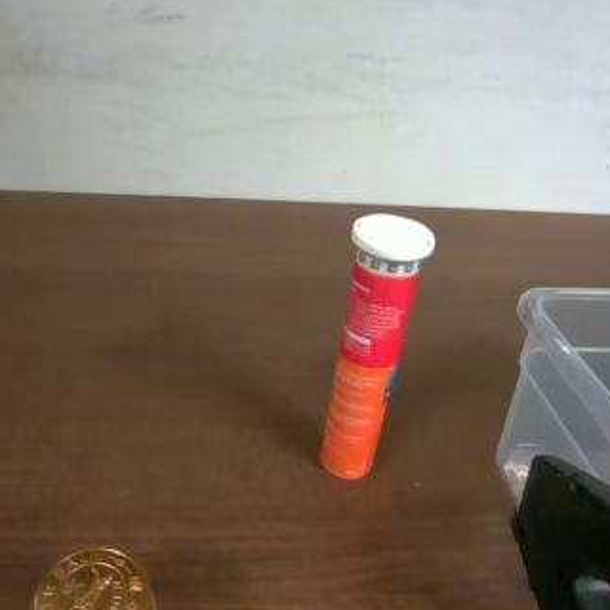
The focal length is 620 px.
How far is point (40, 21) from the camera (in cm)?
54.7
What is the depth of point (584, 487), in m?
0.08
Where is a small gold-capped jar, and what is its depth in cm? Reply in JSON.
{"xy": [96, 584], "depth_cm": 20.7}
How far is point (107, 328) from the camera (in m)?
0.43
